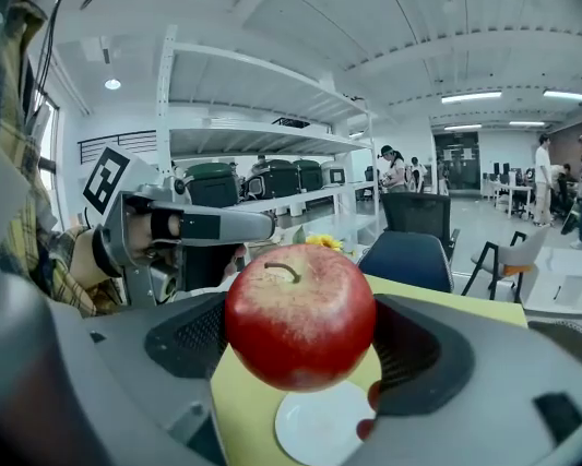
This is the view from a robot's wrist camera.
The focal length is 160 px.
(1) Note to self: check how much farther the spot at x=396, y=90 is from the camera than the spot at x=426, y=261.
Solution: Around 1729 mm
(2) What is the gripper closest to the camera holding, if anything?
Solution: It is holding a red apple between its two jaws.
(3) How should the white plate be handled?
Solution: Lift gently by the rim and keep it level
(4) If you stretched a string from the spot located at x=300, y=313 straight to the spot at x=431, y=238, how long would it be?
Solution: Around 836 mm
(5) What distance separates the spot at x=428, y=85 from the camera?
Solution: Around 1892 mm
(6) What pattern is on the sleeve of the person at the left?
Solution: Plaid
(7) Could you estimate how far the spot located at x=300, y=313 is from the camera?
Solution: Around 68 mm
